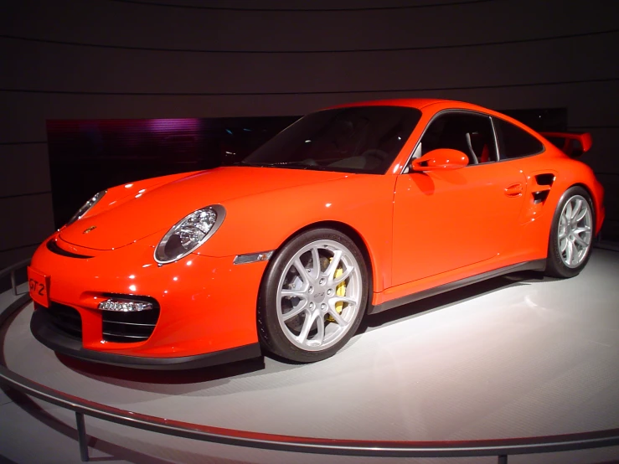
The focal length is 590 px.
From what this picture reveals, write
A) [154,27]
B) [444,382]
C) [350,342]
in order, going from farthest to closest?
1. [154,27]
2. [350,342]
3. [444,382]

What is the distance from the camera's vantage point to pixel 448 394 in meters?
2.58

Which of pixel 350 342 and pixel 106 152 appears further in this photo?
pixel 106 152

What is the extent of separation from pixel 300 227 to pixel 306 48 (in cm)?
477

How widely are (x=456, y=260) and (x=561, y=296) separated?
976 millimetres

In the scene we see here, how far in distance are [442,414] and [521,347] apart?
904 mm

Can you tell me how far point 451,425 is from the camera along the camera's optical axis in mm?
2324

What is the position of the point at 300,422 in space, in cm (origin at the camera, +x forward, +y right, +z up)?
(237, -4, -76)

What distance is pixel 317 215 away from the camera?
2812 mm

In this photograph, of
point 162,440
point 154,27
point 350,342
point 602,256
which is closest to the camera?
point 162,440

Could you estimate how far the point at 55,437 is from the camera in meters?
2.29

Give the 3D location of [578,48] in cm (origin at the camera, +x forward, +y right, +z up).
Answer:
(664, 300, 204)

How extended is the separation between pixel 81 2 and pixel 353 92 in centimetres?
314

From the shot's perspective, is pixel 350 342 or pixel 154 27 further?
pixel 154 27

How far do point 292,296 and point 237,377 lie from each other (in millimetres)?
455

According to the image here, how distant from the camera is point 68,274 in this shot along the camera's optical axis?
8.58ft

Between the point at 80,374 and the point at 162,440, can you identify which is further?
the point at 80,374

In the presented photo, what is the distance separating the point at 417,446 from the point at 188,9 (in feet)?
19.6

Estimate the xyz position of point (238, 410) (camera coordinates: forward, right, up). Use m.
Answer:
(2.48, -0.30, -0.74)

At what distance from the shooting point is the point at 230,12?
266 inches

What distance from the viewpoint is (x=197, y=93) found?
675cm

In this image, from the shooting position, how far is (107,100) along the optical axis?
6289 millimetres

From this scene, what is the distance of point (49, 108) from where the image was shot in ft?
19.4
